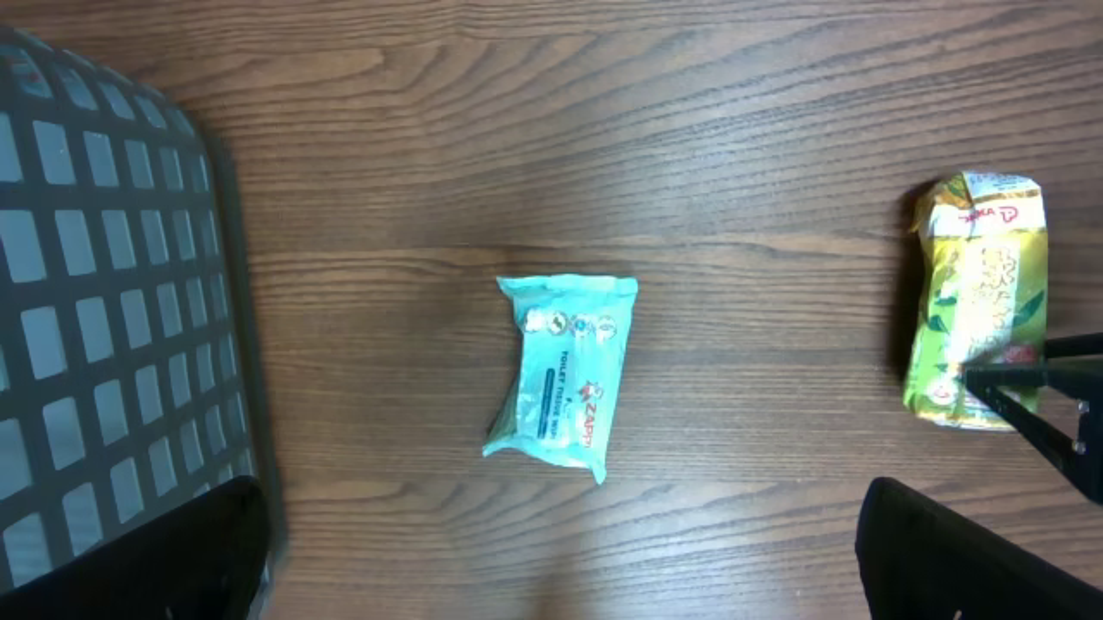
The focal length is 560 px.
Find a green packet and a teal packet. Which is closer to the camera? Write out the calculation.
Green packet: pixel (978, 226), depth: about 29.7 cm
Teal packet: pixel (573, 309), depth: about 34.3 cm
Depths: 29.7 < 34.3
Closer: green packet
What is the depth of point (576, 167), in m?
0.341
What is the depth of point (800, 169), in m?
0.330
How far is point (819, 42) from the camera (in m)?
0.317
